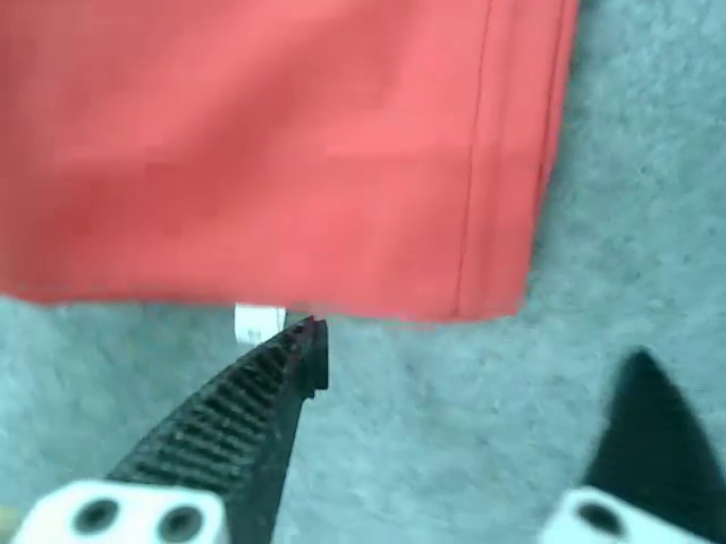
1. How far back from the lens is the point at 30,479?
around 21.0 cm
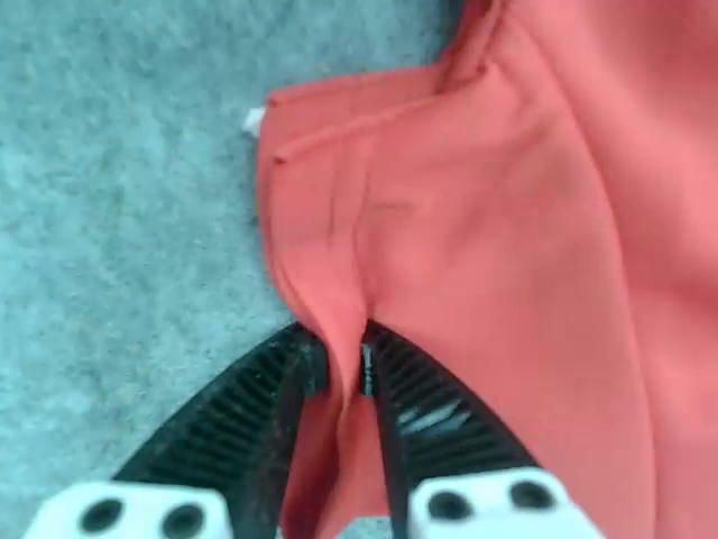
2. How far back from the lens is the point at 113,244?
around 11.0 cm
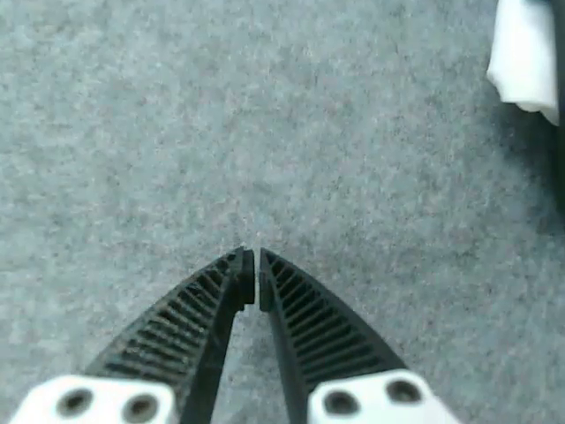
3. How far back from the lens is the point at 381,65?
around 15.7 cm
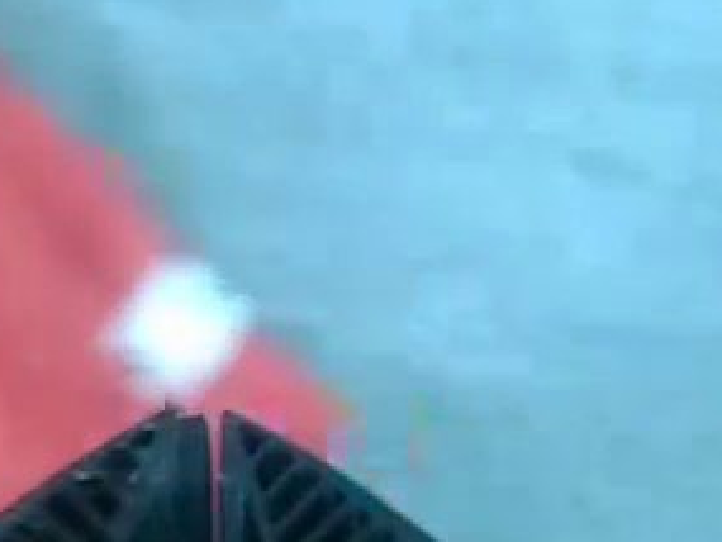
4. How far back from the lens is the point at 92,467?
around 12.1 cm
